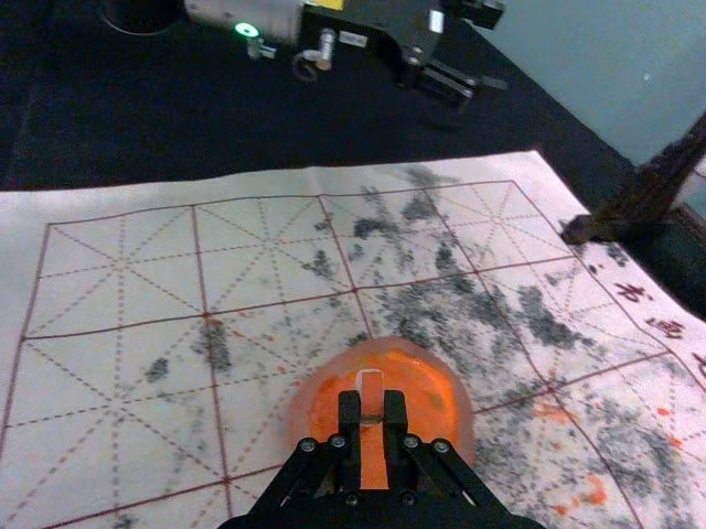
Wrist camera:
Of the block at 372,392 and the point at 609,146, the one nearer the lens is the block at 372,392.
The front-to-back separation from the point at 588,510 back to the point at 346,206 is 5.3 inches.
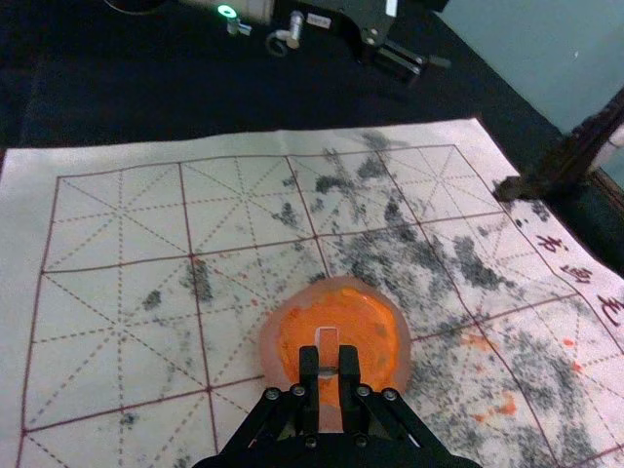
Of the point at 142,444 and the small block at 329,339, the one nearer the lens is the small block at 329,339.
The front-to-back separation from the point at 167,352 back to the point at 197,41 is 9.2 inches.
